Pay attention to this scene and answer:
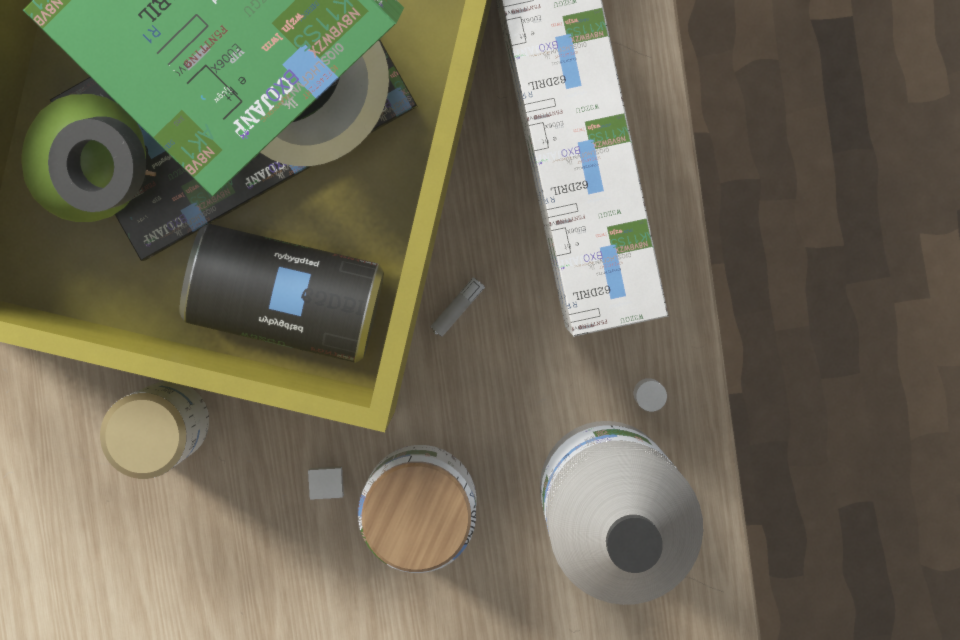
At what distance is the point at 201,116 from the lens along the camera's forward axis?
147.4 cm

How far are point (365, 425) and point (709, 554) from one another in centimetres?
29.6

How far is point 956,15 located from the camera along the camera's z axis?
240.2 cm

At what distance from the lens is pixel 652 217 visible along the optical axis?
5.331 feet

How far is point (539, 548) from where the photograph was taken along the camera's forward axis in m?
1.632

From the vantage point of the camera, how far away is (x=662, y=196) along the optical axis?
1624 mm

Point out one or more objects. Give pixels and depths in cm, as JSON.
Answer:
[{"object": "can", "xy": [281, 292], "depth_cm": 155.8}, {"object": "jar", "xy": [418, 509], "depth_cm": 152.5}]

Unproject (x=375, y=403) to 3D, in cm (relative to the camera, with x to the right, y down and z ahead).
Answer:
(-6.2, 5.0, 145.9)

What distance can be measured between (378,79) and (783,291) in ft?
3.103

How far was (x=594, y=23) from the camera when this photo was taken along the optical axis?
146.7cm

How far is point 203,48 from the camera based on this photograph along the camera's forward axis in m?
1.459

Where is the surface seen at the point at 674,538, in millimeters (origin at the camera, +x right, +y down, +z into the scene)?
(108, 122, 1362)

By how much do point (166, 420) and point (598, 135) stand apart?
0.315 m

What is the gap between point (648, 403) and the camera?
5.242 feet

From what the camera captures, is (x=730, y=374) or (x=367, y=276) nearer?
(x=367, y=276)

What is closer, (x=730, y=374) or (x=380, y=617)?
(x=380, y=617)

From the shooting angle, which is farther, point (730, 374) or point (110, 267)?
point (730, 374)

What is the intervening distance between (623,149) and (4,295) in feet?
1.439
